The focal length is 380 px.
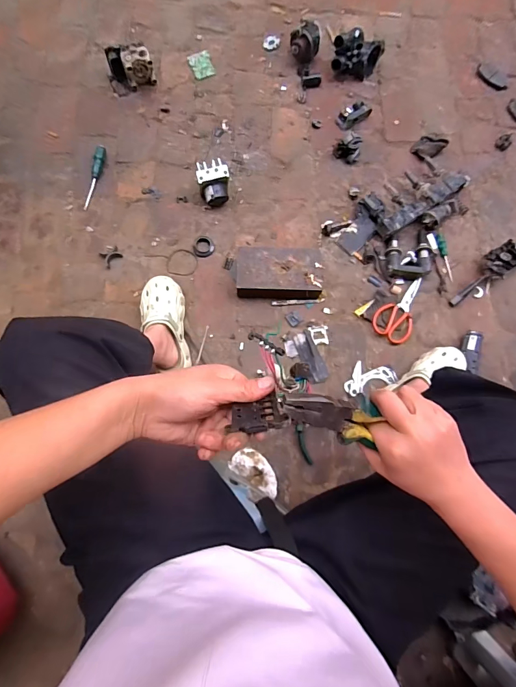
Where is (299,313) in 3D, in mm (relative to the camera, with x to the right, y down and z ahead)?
(111, -79, 999)

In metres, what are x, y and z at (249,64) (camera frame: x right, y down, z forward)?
(-0.025, -0.852, 1.147)

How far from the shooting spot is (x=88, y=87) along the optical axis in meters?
1.119

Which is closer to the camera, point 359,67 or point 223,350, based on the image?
point 223,350

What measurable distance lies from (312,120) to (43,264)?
0.867 metres

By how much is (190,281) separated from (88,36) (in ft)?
2.764

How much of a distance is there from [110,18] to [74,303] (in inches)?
35.94

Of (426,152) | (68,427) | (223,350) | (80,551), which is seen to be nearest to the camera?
(68,427)

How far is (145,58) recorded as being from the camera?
1059 millimetres

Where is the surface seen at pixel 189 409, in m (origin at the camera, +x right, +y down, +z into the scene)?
(-0.057, 0.055, 0.315)

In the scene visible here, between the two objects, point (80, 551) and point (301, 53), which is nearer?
point (80, 551)

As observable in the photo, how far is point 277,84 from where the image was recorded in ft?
3.708

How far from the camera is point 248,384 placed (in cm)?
33.4

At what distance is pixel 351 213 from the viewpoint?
1.051 metres

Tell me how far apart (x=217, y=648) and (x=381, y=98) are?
1357 mm

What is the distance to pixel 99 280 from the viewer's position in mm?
1014

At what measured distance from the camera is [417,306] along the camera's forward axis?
3.301 feet

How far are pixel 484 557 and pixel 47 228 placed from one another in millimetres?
1142

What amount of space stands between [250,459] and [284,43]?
4.048 ft

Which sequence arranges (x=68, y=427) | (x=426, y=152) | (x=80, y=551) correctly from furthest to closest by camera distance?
(x=426, y=152) > (x=80, y=551) > (x=68, y=427)

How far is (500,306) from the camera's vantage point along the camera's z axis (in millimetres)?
994

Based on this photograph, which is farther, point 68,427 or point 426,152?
point 426,152

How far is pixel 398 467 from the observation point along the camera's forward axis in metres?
0.348
